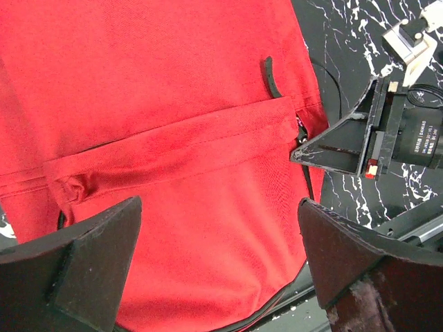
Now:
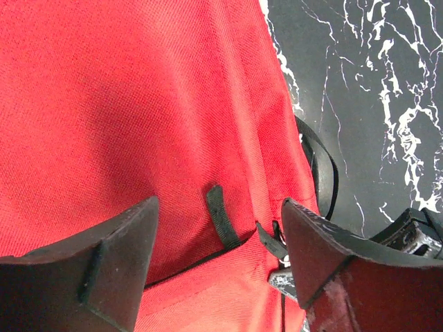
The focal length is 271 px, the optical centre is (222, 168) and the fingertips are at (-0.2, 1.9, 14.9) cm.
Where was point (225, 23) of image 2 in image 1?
out of view
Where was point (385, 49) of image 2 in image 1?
[362, 25]
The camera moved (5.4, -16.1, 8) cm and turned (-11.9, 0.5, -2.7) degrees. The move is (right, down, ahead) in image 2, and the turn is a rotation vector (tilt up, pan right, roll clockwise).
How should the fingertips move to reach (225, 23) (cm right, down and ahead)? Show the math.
Same point in image 1: out of view, so can't triangulate
Depth ~ 15.4 cm
Right of the camera ~ 0.2 cm
Down from the camera ~ -8.4 cm
Offset = (right, down, depth) - fingertips = (0.2, -8.4, 15.4) - (-0.2, 1.9, 14.9) = (0.4, -10.3, 0.5) cm
Between the fingers? no
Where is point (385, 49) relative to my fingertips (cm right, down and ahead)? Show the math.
Same point in image 1: (362, 25)
Lens distortion: small
With the camera's turn undone = (362, 25) rotated by (11.9, -0.5, 2.7) degrees = (388, -48)
Parallax in y = -48 - 49 = -97 px
Pixels from centre = -48 - 168 = -216 px
Depth = (focal length * move down - pixels from centre * move ahead) / parallax = (271 * (-16.1) - (-216) * 8) / (-97) = (-4363.1 - (-1728)) / (-97) = -2635.1 / (-97) = 27.2 cm
Right of the camera ~ 16.6 cm
Down from the camera ~ -12.1 cm
Offset = (right, down, depth) - fingertips = (16.6, -12.1, 27.2) - (-0.2, 1.9, 14.9) = (16.8, -14.0, 12.3) cm
Between the fingers? no
